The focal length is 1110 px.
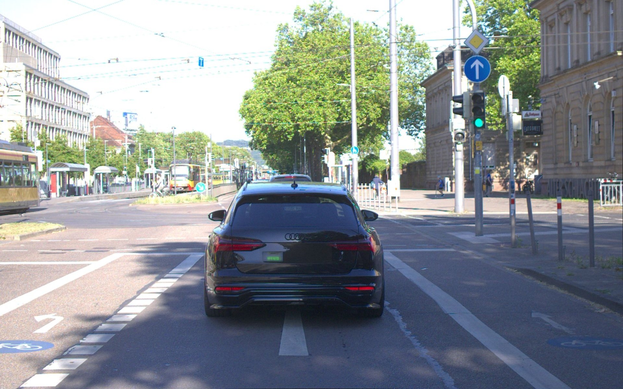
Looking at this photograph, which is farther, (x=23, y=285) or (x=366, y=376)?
(x=23, y=285)

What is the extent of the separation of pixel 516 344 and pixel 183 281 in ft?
22.3

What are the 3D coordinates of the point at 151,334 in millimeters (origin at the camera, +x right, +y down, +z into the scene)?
(-1519, 1373, 10668)

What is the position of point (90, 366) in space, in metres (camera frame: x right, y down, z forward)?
(-1.76, 1.40, 8.93)

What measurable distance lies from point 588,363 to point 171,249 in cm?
1443

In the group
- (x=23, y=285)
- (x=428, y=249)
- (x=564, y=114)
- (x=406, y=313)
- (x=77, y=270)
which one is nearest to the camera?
(x=406, y=313)

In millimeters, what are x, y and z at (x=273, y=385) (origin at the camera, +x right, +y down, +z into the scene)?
(-260, 1410, 8079)

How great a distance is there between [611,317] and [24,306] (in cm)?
655

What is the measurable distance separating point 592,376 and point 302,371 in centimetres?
221

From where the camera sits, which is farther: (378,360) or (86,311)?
(86,311)

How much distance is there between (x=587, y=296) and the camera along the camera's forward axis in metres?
13.4

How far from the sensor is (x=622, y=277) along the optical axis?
14571 mm

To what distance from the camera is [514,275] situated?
1653cm

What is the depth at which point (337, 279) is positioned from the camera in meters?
10.5

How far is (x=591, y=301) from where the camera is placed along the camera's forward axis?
42.9ft

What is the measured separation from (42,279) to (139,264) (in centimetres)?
304

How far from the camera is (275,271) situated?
1049 centimetres

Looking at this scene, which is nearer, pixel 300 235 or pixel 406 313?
pixel 300 235

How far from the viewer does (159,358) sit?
9341 millimetres

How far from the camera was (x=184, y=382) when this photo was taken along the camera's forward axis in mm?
8171

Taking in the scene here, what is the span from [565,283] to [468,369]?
6.01m

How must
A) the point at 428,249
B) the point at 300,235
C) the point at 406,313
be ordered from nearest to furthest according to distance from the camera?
the point at 300,235 → the point at 406,313 → the point at 428,249

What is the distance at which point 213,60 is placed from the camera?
38.3 metres
